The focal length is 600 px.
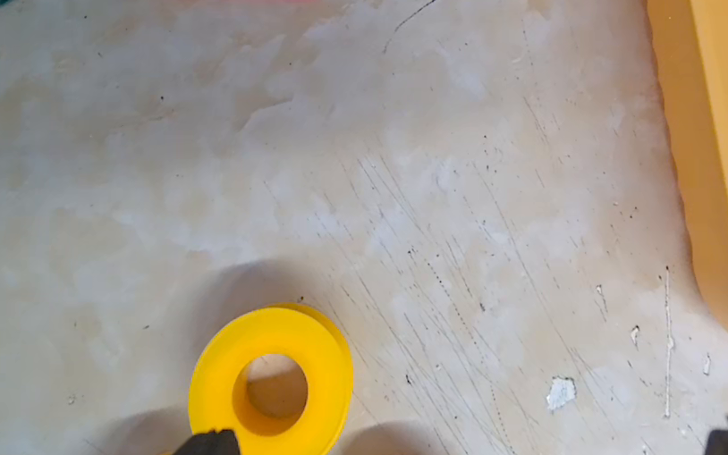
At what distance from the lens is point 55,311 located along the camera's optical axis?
0.266 metres

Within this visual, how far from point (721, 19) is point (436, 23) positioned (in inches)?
5.26

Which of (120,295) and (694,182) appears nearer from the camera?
(694,182)

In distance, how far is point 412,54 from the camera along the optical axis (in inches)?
10.24

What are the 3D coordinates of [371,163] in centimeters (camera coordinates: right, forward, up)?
(0.5, 26.0, 2.7)

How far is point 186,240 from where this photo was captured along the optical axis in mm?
264

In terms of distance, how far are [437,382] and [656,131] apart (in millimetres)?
141

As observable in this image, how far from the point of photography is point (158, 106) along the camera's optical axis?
26.6 cm

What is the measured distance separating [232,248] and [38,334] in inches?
3.11

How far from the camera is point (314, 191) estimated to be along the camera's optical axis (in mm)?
261

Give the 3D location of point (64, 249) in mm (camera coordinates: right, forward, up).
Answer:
(-117, 267, -6)

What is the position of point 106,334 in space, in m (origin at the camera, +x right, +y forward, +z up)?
(-0.099, 0.265, -0.037)

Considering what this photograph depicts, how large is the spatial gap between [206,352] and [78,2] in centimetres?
15.2

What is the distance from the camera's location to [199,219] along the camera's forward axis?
0.865 ft

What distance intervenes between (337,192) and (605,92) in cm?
12.7

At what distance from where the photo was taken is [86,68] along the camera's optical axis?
0.880 feet

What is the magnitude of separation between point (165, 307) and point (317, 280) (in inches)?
2.39

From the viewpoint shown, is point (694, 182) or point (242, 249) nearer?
point (694, 182)

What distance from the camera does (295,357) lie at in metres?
0.236

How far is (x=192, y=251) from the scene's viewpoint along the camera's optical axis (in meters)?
0.264

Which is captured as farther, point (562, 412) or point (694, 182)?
point (562, 412)
